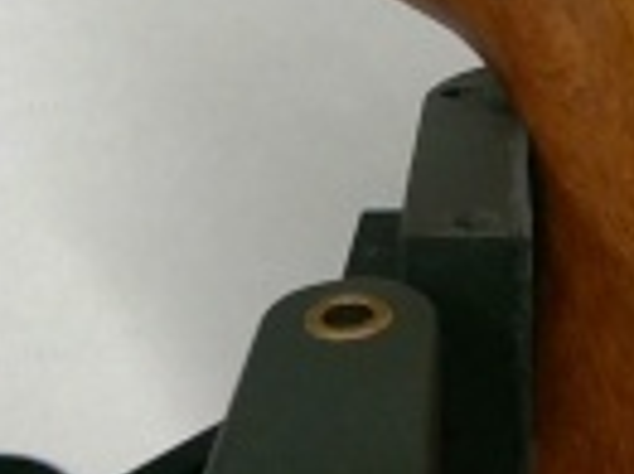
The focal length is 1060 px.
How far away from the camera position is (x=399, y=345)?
7.1cm

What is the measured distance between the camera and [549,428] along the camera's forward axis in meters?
0.090

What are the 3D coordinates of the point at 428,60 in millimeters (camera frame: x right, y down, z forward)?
(22, -35, 207)

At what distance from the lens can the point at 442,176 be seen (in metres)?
0.086

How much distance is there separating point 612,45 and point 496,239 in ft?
0.075

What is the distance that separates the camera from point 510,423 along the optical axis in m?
0.081

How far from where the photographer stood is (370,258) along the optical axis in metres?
0.093

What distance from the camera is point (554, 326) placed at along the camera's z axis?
0.295 feet

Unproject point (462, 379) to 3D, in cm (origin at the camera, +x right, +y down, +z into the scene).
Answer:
(1.1, 1.1, 8.0)

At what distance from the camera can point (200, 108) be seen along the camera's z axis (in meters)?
0.212

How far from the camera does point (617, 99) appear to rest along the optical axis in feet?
0.286

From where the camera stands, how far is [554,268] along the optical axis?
0.090 metres

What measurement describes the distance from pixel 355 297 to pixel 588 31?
31mm

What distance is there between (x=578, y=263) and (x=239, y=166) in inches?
4.72

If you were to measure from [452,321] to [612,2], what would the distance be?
0.031 meters

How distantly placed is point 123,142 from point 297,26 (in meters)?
0.042

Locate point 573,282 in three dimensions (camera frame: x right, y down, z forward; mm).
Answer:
(22, 4, 89)
